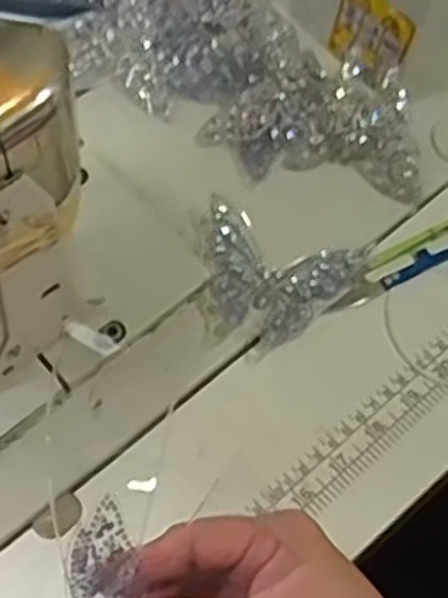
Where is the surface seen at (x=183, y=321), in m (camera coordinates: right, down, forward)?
(-0.021, 0.012, 0.456)

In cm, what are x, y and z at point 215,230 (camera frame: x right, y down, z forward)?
(-0.5, -3.6, 47.4)

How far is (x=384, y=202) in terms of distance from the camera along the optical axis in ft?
1.646

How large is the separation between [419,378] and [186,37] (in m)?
0.238

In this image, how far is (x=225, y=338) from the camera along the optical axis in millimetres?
452

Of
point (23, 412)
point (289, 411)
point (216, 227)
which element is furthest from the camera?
point (289, 411)

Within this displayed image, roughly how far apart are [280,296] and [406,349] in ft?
0.231

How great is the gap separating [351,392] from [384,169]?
13.2 centimetres

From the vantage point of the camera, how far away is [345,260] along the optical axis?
47.0 centimetres

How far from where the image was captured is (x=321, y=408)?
53.6 cm

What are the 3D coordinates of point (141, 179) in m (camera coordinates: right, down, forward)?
(-0.046, -0.066, 0.493)

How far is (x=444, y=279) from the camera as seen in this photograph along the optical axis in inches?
18.85

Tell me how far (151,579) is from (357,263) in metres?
0.217

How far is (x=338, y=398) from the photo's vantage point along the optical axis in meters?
0.532

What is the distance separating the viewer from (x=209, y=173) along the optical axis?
0.496 metres

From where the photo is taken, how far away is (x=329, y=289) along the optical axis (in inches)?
18.23

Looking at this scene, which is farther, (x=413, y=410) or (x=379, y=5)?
(x=379, y=5)

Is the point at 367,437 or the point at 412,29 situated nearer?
the point at 367,437

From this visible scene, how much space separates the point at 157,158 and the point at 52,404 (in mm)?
157

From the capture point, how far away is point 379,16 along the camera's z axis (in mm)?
494

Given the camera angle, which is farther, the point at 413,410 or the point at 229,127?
the point at 229,127

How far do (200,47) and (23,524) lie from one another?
11.30 inches

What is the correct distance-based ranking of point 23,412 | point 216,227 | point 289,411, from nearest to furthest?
point 23,412, point 216,227, point 289,411
